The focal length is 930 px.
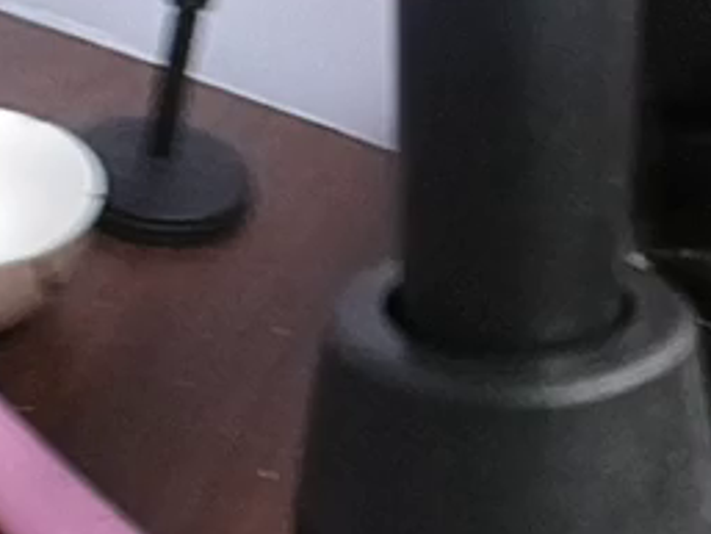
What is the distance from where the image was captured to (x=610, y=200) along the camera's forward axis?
1.43 inches

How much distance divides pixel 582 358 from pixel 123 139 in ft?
1.623

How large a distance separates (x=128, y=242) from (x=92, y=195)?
0.289 feet

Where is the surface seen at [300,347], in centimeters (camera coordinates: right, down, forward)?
(-2.6, 3.7, 43.6)

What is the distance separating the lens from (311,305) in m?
0.461

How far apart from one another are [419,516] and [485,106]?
0.66 inches

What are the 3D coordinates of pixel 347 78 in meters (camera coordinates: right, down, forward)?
(-0.007, -0.135, 0.662)

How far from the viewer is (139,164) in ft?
1.606

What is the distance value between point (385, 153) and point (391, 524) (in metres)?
0.573

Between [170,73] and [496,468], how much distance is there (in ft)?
1.484

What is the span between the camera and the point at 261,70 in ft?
2.215

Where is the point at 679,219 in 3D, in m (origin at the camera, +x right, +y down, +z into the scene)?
(0.048, -0.007, 0.132)

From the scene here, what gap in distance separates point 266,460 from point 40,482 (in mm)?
103

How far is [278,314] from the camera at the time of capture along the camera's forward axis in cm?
45.0

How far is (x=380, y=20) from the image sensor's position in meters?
0.635

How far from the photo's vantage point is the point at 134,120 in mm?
525

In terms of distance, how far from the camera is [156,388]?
1.280 feet

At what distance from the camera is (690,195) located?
12.9cm
